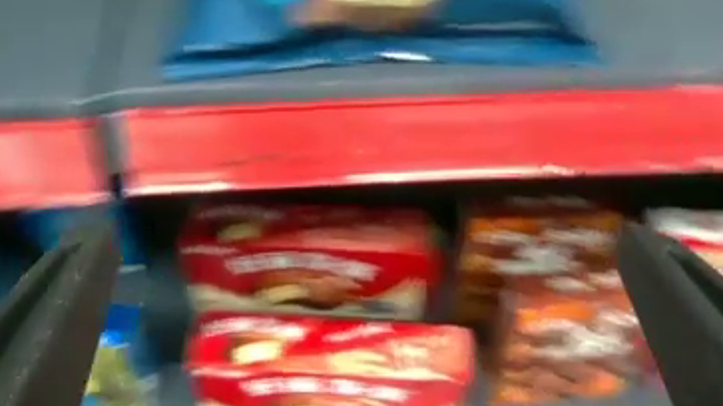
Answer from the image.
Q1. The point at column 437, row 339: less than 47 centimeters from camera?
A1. No.

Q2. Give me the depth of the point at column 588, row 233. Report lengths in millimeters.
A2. 673 millimeters.

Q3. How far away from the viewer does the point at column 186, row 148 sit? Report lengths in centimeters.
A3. 31.1 centimeters.

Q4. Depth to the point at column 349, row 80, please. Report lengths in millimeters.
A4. 323 millimeters.

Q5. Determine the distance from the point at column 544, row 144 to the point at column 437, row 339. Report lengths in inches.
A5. 12.0 inches.

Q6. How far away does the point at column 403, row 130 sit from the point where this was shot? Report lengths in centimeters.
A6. 32.6 centimeters.

